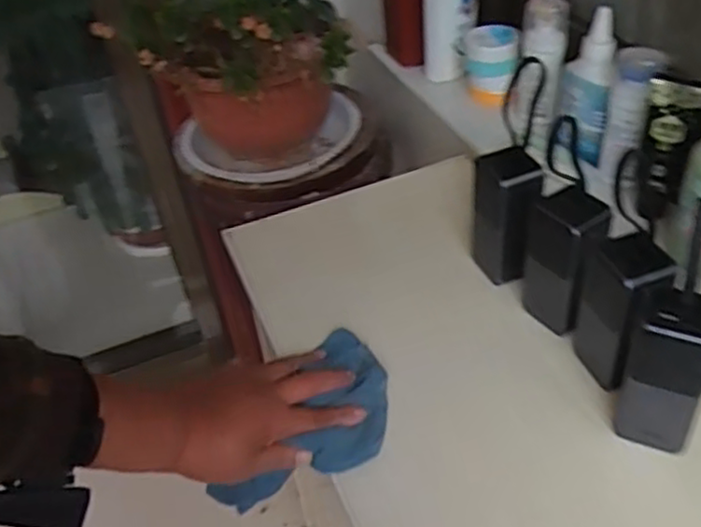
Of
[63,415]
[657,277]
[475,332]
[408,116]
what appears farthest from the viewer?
[408,116]

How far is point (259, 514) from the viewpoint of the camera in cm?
134.9

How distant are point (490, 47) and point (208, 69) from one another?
1.102ft

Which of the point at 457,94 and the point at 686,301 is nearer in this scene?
the point at 686,301

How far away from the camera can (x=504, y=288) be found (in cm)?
69.0

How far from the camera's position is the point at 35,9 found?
4.073 ft

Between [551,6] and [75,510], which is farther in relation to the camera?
[551,6]

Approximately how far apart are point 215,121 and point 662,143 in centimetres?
52.8

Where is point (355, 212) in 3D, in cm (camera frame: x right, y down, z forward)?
(0.6, -6.0, 82.9)

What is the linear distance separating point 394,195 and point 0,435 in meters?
0.519

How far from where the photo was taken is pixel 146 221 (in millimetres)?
1797

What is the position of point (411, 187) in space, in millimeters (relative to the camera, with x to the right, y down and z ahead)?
(71, -89, 825)

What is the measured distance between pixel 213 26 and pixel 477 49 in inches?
12.38

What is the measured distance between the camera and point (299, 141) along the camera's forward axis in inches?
36.73

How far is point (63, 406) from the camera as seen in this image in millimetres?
440

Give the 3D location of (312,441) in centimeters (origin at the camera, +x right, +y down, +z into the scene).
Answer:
(-2.9, 13.8, 56.0)

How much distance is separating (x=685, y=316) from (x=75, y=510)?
0.425 meters

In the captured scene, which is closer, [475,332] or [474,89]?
[475,332]

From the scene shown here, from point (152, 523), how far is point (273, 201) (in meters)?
0.763

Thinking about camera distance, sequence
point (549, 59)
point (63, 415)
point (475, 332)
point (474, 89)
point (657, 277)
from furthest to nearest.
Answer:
point (474, 89) → point (549, 59) → point (475, 332) → point (657, 277) → point (63, 415)

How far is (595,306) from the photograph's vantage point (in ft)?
1.849

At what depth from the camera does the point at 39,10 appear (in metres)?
1.243

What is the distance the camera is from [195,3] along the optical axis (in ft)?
2.574
